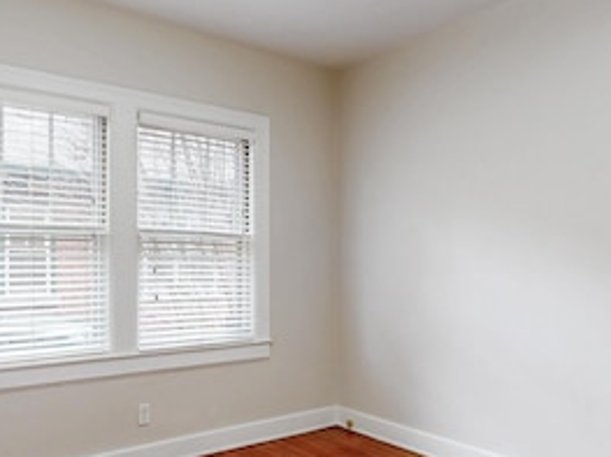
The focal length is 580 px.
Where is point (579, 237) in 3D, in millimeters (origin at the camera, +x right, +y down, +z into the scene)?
(1388, 53, 3084)

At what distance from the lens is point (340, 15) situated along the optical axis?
141 inches

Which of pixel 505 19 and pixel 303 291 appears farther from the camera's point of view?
pixel 303 291

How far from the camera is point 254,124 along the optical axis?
4.03m

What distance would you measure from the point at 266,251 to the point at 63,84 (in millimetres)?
1686

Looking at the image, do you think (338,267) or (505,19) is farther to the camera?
(338,267)

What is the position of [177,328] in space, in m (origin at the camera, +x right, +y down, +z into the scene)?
(-0.82, 0.64, 3.63)

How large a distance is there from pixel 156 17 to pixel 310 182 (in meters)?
1.56

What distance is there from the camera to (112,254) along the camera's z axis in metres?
3.31

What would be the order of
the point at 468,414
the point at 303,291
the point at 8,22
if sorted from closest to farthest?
the point at 8,22
the point at 468,414
the point at 303,291

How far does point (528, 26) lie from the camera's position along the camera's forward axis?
3.34 meters

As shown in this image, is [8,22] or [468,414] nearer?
[8,22]

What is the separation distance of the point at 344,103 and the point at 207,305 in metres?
1.87

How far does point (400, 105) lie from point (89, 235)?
2222 mm

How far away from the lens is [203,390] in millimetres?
3675

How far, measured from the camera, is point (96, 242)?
3.29 m

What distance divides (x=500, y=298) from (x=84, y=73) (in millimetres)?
2680

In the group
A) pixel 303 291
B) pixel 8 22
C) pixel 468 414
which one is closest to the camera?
pixel 8 22

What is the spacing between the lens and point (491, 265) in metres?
3.46

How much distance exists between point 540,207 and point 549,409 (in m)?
1.08

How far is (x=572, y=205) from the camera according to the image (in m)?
3.12

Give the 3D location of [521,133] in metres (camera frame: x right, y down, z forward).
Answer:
(1.19, -0.53, 3.36)

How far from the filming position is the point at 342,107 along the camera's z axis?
4.51 metres
